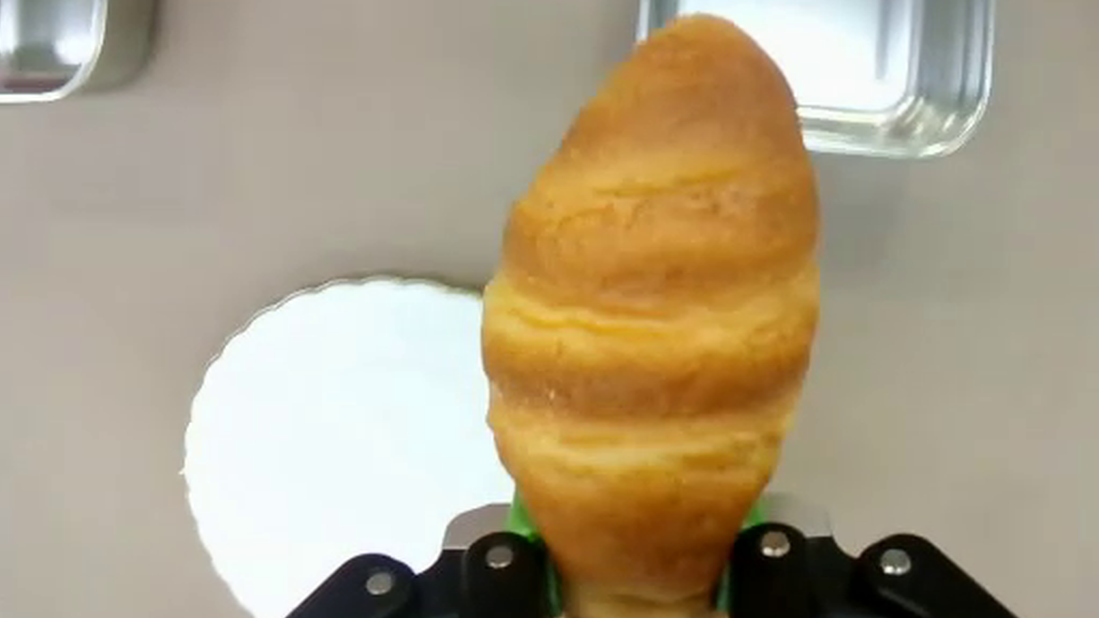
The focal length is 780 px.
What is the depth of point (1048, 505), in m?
0.334
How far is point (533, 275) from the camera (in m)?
0.109
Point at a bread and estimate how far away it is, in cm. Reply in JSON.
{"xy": [651, 292], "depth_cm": 10.3}
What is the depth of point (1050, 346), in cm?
32.0
